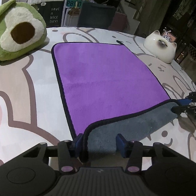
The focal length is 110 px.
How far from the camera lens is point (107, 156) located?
155 mm

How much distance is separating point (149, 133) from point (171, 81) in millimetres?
296

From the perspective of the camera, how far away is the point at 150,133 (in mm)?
198

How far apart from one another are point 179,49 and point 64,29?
2.798 m

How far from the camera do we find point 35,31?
22.9 cm

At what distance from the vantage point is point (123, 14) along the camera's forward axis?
4.934ft

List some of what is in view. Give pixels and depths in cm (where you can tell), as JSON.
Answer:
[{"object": "table cover", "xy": [17, 98], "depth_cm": 17.4}, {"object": "white ceramic cat", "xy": [160, 47], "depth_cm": 43.2}, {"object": "green avocado plush", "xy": [14, 31]}, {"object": "purple towel", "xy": [105, 78], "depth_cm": 25.4}]

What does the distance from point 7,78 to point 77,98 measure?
0.175 m

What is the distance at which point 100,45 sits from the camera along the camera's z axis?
0.359m

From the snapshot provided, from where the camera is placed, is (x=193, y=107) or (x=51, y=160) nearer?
(x=51, y=160)

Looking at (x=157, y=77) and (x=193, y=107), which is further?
(x=157, y=77)

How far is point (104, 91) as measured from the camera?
227mm

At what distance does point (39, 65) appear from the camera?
238 millimetres

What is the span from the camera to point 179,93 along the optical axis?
34.3cm

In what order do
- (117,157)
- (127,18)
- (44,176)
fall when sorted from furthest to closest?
(127,18) → (117,157) → (44,176)

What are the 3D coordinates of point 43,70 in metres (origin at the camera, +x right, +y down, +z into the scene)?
(-0.122, -0.065, 0.231)

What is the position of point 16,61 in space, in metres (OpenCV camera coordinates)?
(-0.214, -0.103, 0.229)

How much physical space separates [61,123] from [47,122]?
0.079ft
